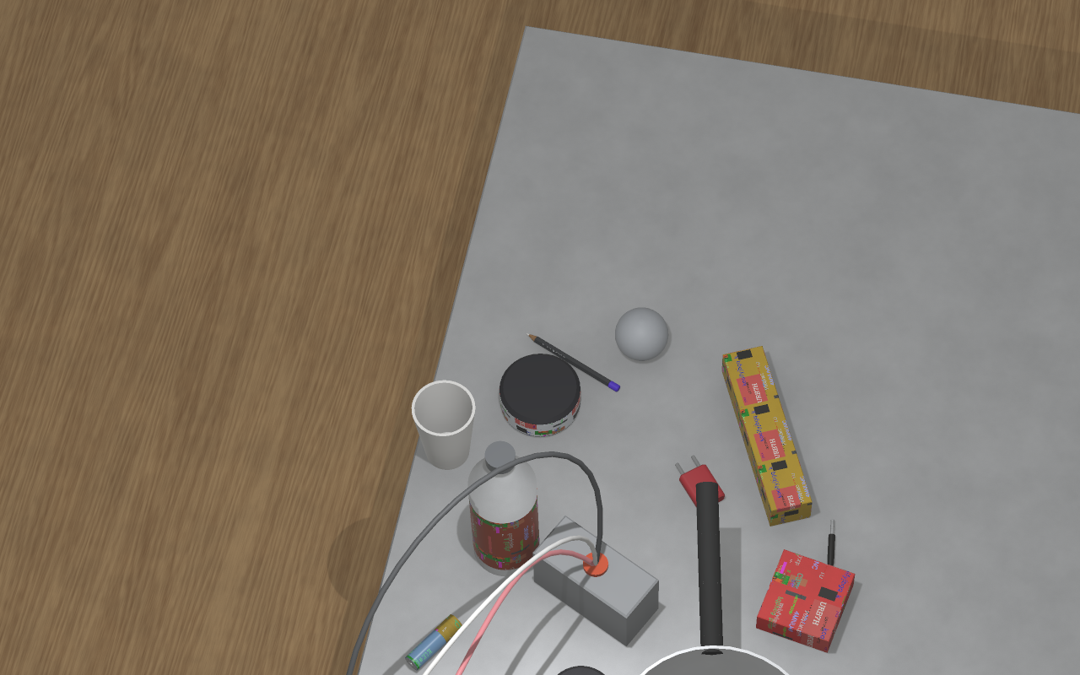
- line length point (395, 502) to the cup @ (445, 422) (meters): 0.82
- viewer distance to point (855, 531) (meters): 3.28
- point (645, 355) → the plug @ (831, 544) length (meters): 0.28
